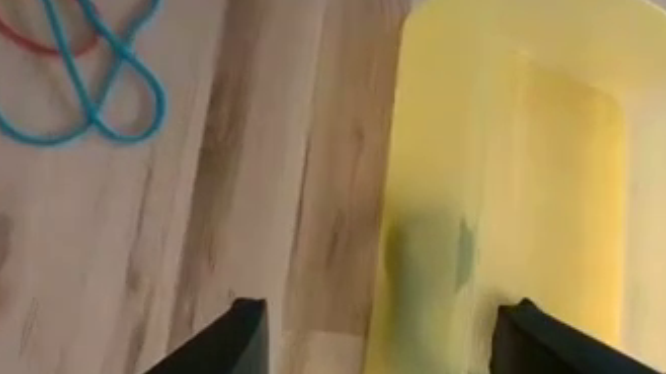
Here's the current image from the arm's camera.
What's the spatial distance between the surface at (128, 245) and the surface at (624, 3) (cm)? 23.2
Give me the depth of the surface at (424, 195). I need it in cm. 25.8
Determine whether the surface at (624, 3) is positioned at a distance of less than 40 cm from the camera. yep
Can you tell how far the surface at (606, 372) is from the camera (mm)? 76
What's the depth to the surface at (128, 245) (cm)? 22.5
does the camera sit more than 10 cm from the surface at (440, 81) yep
